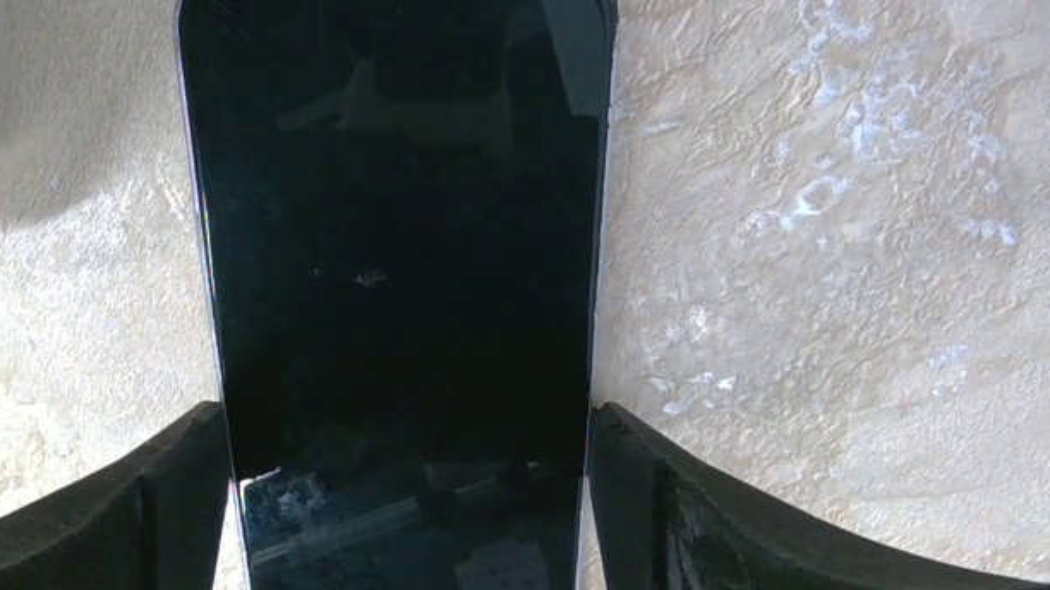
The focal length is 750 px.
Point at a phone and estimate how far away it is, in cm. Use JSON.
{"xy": [397, 72], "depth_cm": 12.3}
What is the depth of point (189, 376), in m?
0.153
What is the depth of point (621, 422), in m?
0.130
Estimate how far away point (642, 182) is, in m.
0.135
